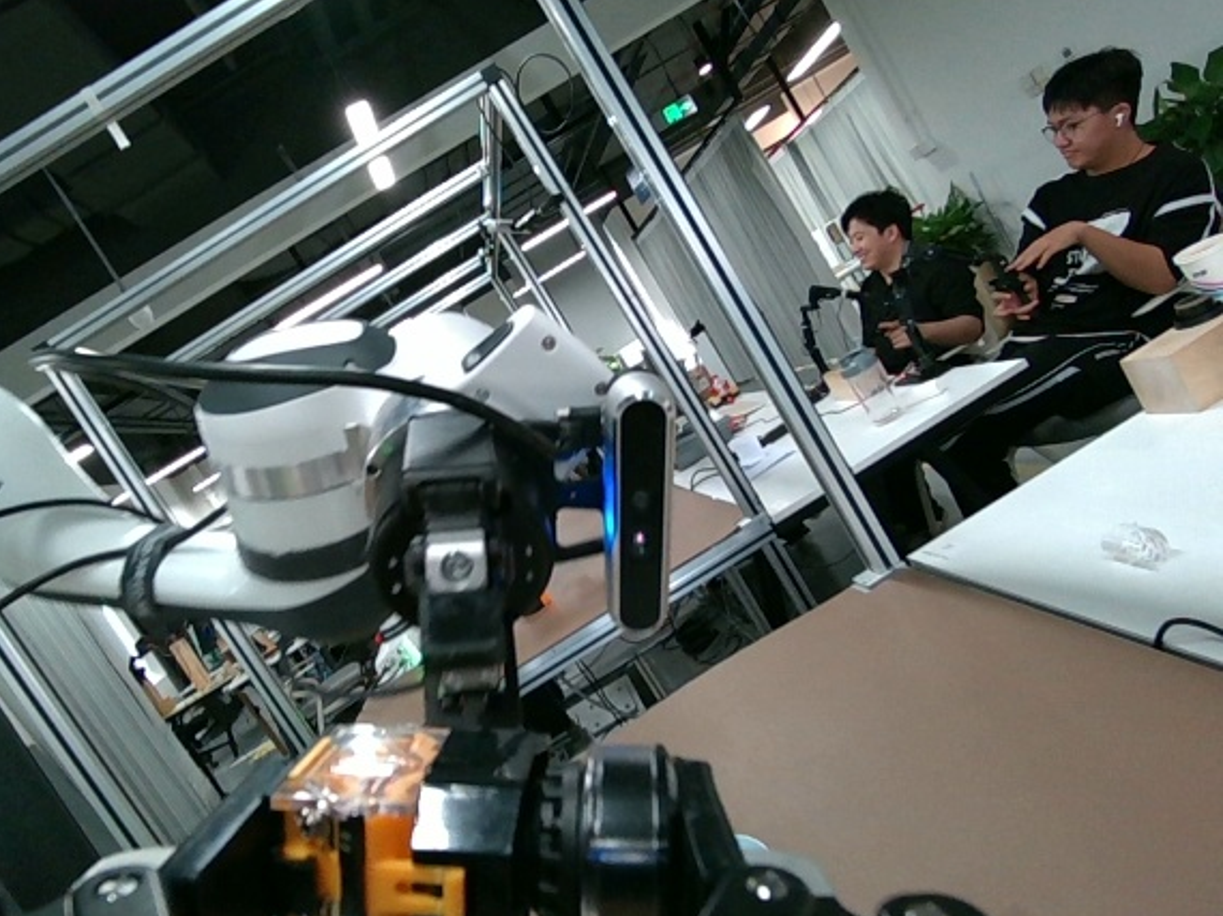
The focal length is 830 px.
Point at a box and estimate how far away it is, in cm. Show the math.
Position in the image: (1172, 372)
Endpoints: (1169, 332), (1188, 411)
Apparent size = sqrt((1188 - 1169)^2 + (411 - 332)^2) = 81 px
True size: about 12.1 cm
Depth = focal length * true size / apparent size = 830 * 12.1 / 81 = 124.0 cm
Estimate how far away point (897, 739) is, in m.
0.856
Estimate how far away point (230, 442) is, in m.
0.386
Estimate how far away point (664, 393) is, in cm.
32.9
